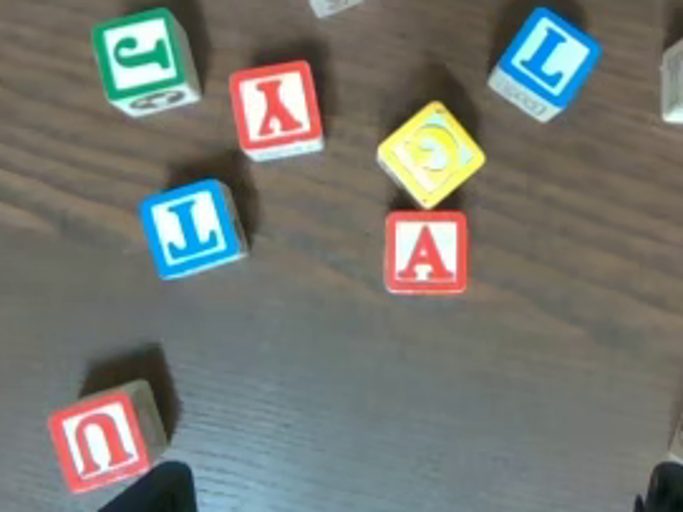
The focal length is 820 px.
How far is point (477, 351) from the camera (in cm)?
33.4
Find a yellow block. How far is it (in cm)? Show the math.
Location: (432, 157)
Endpoints: (399, 182), (462, 128)
Apparent size = √((462 - 399)² + (182 - 128)²) = 83 px
Actual size ≈ 3.1 cm
Depth = focal length × actual size / apparent size = 820 × 3.1 / 83 = 30.6 cm
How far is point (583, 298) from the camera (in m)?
0.338
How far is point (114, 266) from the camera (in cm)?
32.7
